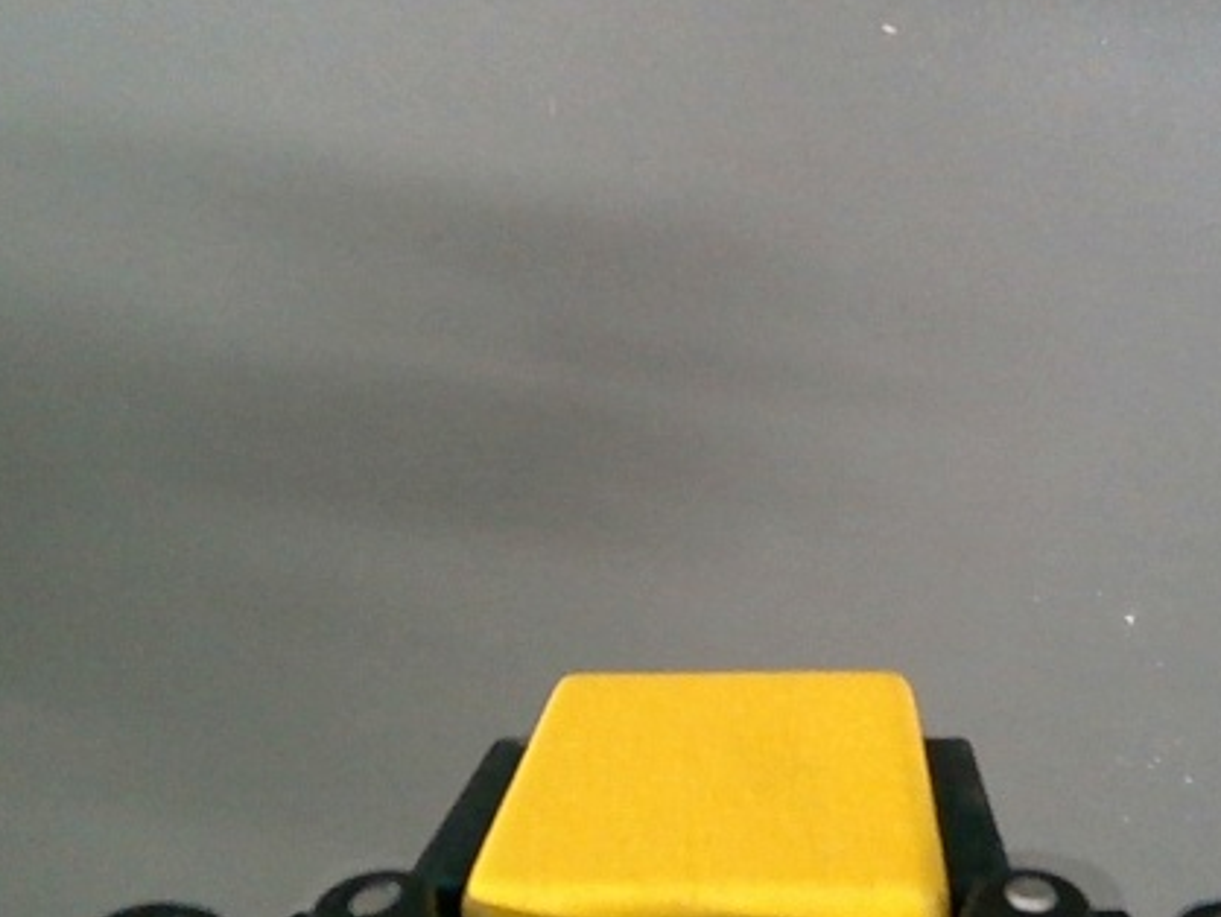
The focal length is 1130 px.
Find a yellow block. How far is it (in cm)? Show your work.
Pixel: (705, 903)
Opposite edges: (468, 890), (944, 890)
Size in the image = 944 − 468 = 476 px
True size ≈ 4.7 cm
Depth = focal length × true size ÷ size in the image = 1130 × 4.7 ÷ 476 = 11.2 cm
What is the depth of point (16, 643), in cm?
53.1
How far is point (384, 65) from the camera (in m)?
0.425
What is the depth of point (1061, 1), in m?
0.396
